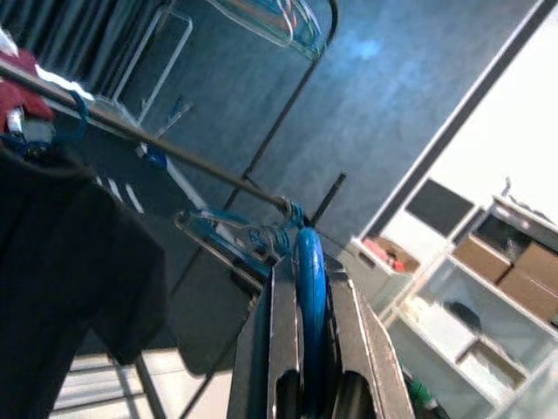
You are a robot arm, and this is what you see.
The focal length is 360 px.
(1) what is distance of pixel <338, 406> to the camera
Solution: 6.5 centimeters, roughly.
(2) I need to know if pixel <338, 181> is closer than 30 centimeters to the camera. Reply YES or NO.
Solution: NO
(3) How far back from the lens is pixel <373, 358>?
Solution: 6.7 centimeters, roughly.
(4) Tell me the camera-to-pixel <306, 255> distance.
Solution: Maybe 8.5 centimeters.
